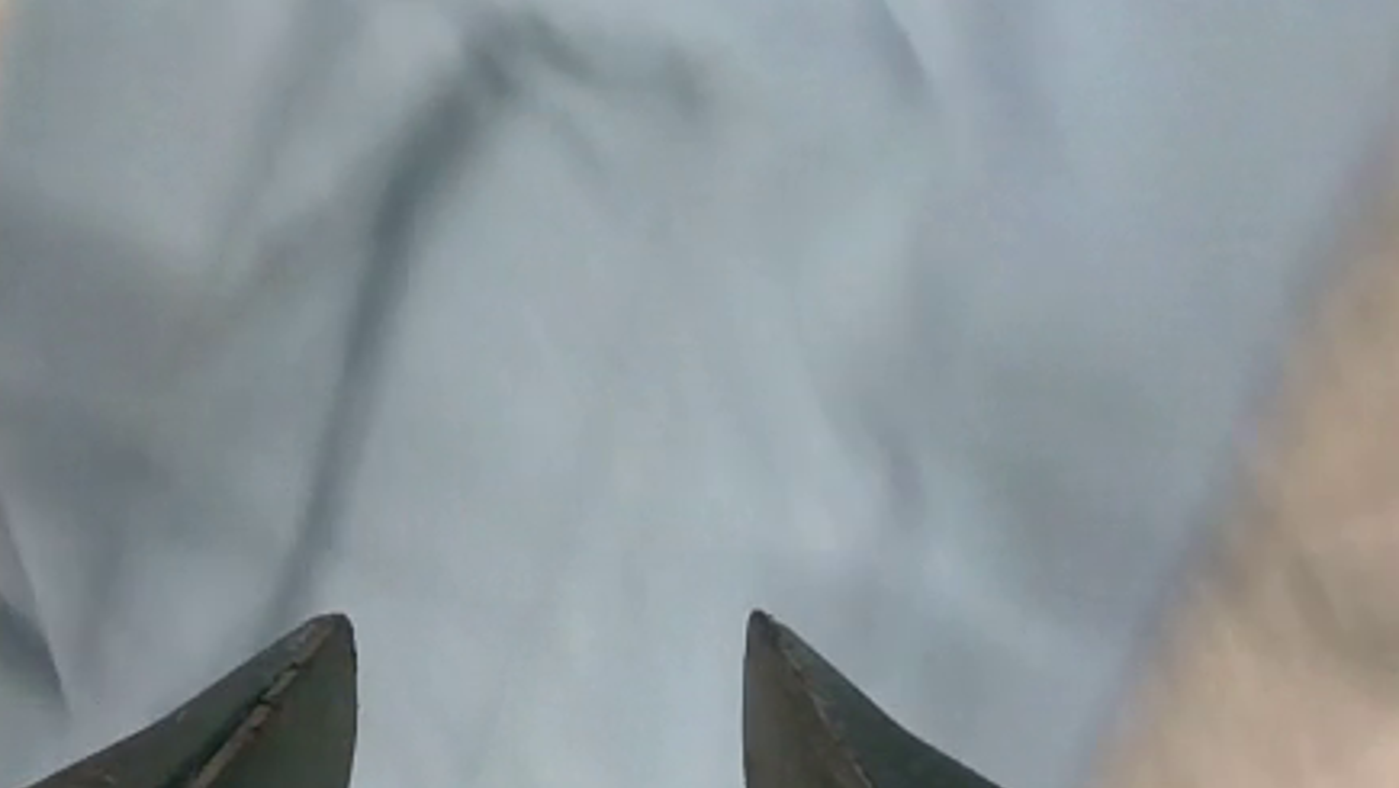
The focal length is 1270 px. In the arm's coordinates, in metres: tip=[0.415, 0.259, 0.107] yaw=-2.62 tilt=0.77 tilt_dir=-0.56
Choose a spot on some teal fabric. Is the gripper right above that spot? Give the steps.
Teal fabric: at (603, 191)
Going straight down, the gripper lands at: (769, 500)
Error right in the image ≈ -0.032 m
Error up in the image ≈ 0.054 m
Image right, in the arm's axes = (cos(yaw), sin(yaw)) = (cos(-2.62), sin(-2.62)) = (-0.867, -0.498)
Image up, in the arm's axes = (-sin(yaw), cos(yaw)) = (0.498, -0.867)
Move = error right × image right + error up × image up = -0.032 × (-0.867, -0.498) + 0.054 × (0.498, -0.867) = (0.055, -0.031) m
Goal = tip + move = (0.415, 0.259) + (0.055, -0.031) = (0.470, 0.228) m
Distance to move = √(0.055² + (-0.031)²) = 0.063 m
Lined up (within 0.02 m)? 0.063 ≥ 0.02, so no
